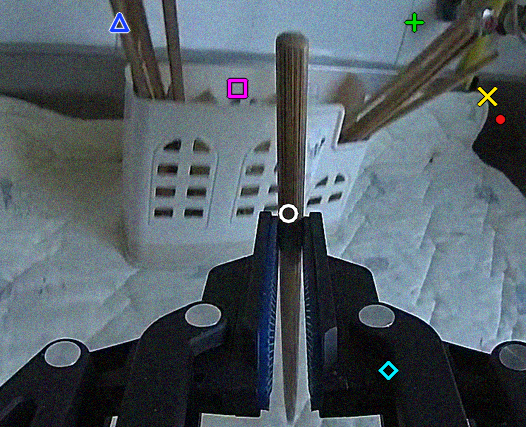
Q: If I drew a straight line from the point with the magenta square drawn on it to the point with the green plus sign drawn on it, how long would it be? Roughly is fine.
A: 283 mm
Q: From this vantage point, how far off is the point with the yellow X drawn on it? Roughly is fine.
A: 582 mm
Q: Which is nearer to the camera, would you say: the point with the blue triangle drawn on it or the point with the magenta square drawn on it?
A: the point with the blue triangle drawn on it
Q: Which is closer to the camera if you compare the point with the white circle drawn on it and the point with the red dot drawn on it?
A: the point with the white circle drawn on it
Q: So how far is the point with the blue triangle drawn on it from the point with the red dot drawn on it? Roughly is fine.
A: 607 mm
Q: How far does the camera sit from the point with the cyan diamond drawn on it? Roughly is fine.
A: 75 mm
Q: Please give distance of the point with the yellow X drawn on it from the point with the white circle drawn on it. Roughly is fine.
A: 576 mm
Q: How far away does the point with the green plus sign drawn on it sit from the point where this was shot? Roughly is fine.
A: 492 mm
